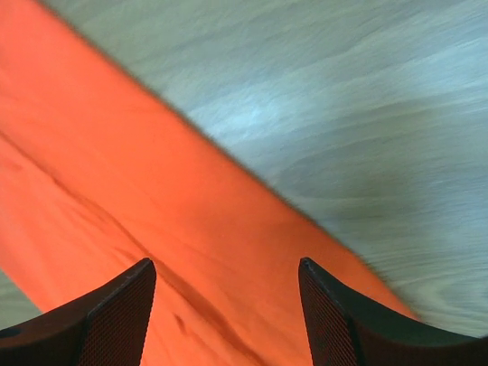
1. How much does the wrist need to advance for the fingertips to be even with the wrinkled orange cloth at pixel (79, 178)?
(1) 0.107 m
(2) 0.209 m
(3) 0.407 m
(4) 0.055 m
(1)
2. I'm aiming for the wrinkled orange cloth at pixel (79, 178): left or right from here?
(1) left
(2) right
(1)
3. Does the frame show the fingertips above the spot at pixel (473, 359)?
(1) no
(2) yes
(2)
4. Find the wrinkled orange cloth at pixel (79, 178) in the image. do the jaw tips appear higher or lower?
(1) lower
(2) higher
(1)
